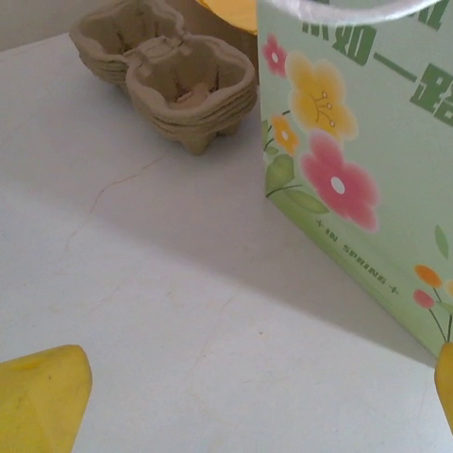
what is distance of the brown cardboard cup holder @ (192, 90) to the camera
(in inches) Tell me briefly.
Approximately 14.9 in.
